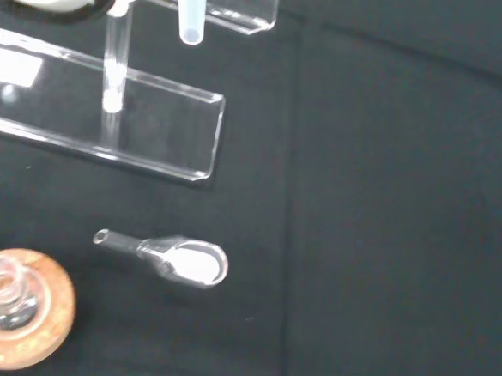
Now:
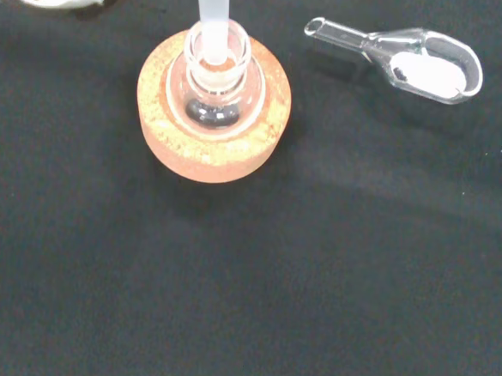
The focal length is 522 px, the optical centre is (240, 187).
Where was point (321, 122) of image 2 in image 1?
[107, 308]
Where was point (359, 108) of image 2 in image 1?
[138, 294]
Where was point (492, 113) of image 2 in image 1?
[239, 290]
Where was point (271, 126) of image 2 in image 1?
[55, 326]
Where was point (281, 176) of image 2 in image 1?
[71, 357]
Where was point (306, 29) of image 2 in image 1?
[95, 238]
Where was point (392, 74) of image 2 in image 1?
[163, 266]
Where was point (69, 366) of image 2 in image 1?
out of view
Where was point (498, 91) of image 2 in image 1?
[244, 272]
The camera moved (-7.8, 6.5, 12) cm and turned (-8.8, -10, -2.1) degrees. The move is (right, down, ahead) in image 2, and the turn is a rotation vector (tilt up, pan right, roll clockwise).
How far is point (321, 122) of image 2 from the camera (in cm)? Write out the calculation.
Match in image 1: (107, 308)
Lens distortion: small
Corrected for the turn = (107, 308) rotated by (8.8, 10, 2.1) degrees = (200, 220)
Disparity in x = 200 − 321 = -121 px
Pixels from centre = 200 − 240 = -40 px
Depth = (focal length × move right − pixels from centre × move ahead) / disparity = (522 × (-7.8) − (-40) × 12) / (-121) = (-4071.6 − (-480)) / (-121) = -3591.6 / (-121) = 29.7 cm
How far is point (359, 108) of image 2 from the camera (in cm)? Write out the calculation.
Match in image 1: (138, 294)
Lens distortion: small
Corrected for the turn = (138, 294) rotated by (8.8, 10, 2.1) degrees = (229, 209)
Disparity in x = 229 − 359 = -130 px
Pixels from centre = 229 − 240 = -11 px
Depth = (focal length × move right − pixels from centre × move ahead) / disparity = (522 × (-7.8) − (-11) × 12) / (-130) = (-4071.6 − (-132)) / (-130) = -3939.6 / (-130) = 30.3 cm
